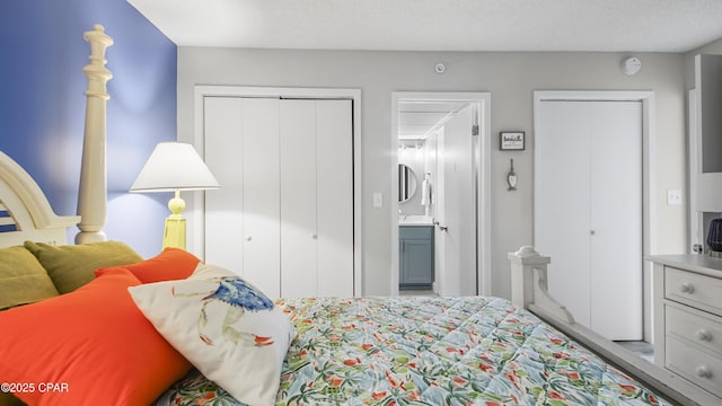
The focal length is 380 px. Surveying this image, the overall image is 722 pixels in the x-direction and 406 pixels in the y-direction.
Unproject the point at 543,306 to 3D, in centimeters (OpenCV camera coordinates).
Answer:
(83, 47, 171)

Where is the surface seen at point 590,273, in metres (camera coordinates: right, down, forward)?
(2.00, 0.62, 3.29)

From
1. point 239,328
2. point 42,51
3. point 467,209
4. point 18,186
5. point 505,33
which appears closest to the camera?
point 239,328

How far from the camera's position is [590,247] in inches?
129

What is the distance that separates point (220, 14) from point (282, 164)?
1.17 m

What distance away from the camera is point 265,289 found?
3158 mm

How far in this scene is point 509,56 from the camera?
3201mm

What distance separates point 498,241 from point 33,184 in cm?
303

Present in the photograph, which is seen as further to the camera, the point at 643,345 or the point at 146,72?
the point at 643,345

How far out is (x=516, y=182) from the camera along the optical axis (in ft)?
10.5

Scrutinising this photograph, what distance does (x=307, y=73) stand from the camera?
3.14 m

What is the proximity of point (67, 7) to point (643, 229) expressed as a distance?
170 inches

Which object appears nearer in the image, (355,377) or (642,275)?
(355,377)

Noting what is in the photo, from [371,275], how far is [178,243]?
1.53 m

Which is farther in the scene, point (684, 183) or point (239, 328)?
point (684, 183)

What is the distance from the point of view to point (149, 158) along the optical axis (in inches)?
95.2

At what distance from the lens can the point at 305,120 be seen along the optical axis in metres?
3.17

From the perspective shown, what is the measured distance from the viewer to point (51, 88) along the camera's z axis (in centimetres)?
178

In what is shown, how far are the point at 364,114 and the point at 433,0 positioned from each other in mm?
1053

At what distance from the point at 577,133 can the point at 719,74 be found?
1045 millimetres

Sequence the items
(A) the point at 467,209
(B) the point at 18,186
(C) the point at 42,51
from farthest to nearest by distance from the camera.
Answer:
(A) the point at 467,209 > (C) the point at 42,51 > (B) the point at 18,186

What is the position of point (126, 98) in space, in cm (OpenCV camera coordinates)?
(-151, -67, 242)

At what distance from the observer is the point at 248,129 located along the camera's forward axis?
10.3 feet
